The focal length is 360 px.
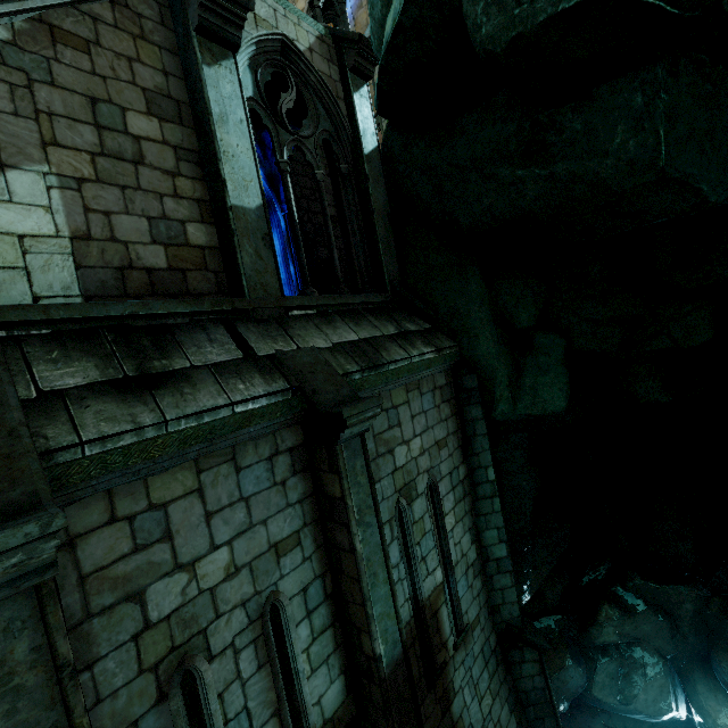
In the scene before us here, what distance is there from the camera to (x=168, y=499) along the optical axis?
3.41 m

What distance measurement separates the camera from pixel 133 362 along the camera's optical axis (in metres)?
3.56

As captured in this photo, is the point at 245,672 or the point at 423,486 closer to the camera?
the point at 245,672

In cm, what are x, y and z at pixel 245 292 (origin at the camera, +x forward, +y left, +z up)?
(490, 160, 96)

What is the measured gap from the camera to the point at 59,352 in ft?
10.8

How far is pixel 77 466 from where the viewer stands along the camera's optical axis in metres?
2.79

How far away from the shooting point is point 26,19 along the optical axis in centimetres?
384

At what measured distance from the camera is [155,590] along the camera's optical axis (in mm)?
3260

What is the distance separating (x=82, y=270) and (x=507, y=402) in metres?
7.17

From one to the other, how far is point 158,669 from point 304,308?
14.5ft

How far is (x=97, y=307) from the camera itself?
3.64 m

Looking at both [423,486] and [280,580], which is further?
[423,486]

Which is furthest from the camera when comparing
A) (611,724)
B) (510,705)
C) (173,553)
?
(611,724)

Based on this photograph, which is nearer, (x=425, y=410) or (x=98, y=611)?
(x=98, y=611)

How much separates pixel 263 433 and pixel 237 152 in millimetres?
3877

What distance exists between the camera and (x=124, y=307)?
3818 millimetres

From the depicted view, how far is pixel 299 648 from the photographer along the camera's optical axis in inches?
167

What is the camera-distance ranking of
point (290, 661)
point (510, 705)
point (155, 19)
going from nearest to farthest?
point (290, 661) < point (155, 19) < point (510, 705)

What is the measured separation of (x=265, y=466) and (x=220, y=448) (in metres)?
0.63

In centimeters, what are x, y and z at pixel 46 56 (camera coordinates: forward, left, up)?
(393, 343, 332)

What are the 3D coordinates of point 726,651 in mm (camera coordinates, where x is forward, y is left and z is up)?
(11898, -11843, -9389)

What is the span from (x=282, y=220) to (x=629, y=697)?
19066mm

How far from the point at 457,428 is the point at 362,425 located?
12.1 feet
